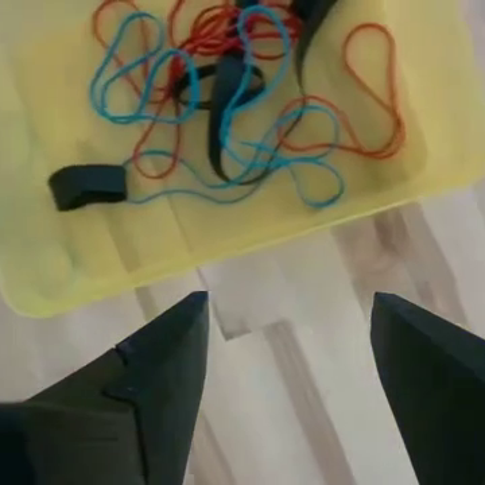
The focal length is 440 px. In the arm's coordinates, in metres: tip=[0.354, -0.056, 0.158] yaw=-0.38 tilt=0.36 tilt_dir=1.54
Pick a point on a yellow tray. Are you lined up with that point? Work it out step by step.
Yellow tray: at (11, 51)
Spot straight below the gripper: (308, 265)
Gap right in the image ≈ -0.192 m
Gap up in the image ≈ 0.136 m
Image right, in the arm's axes = (cos(yaw), sin(yaw)) = (cos(-0.38), sin(-0.38)) = (0.929, -0.371)
Image up, in the arm's axes = (-sin(yaw), cos(yaw)) = (0.371, 0.929)
Move = gap right × image right + gap up × image up = -0.192 × (0.929, -0.371) + 0.136 × (0.371, 0.929) = (-0.128, 0.198) m
New position = tip + move = (0.354, -0.056) + (-0.128, 0.198) = (0.226, 0.142) m
Length of the move = √((-0.128)² + 0.198²) = 0.236 m
Lined up (within 0.02 m)? 0.236 ≥ 0.02, so no
